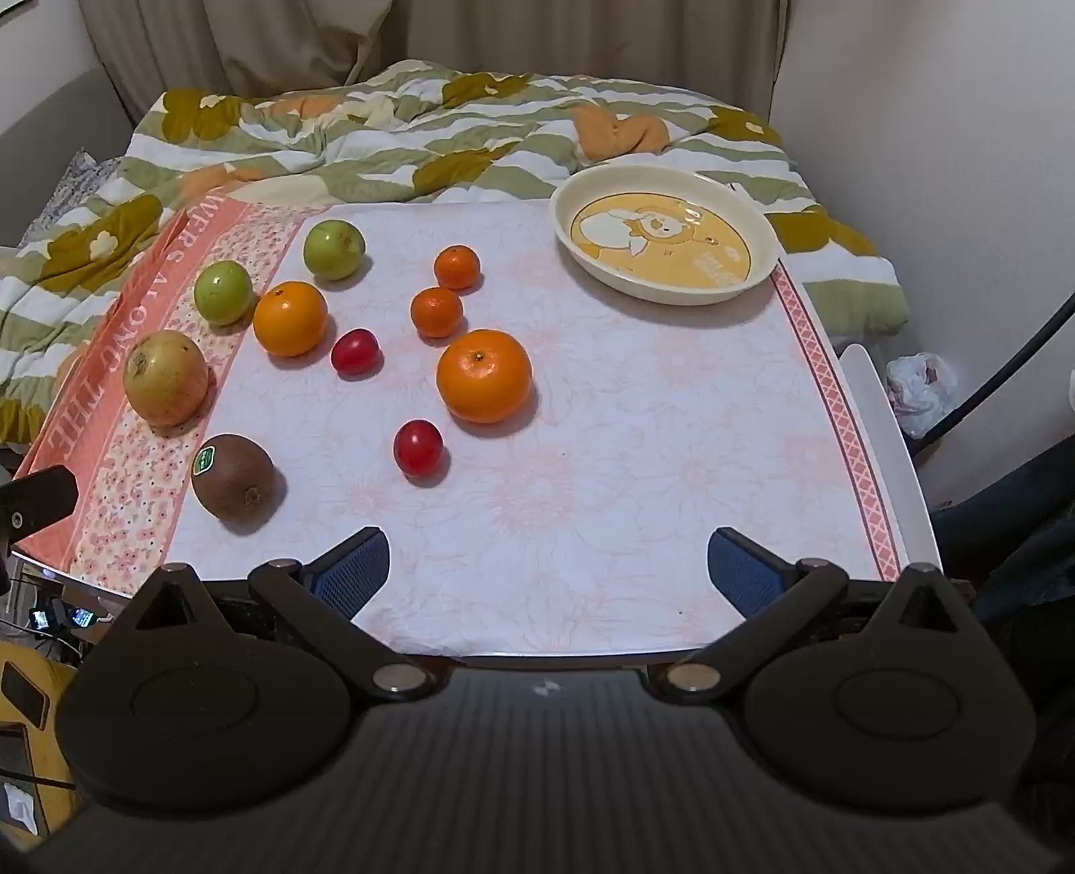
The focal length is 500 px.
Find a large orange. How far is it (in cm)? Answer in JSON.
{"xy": [483, 374], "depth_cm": 28.7}
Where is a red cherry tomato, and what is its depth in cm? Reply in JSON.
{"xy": [420, 447], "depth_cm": 27.6}
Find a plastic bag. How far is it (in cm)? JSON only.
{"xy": [920, 380], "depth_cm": 68.3}
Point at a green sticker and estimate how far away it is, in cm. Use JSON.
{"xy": [203, 459], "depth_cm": 24.7}
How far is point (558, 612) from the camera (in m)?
0.25
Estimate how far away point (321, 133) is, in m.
0.89
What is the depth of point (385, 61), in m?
1.18
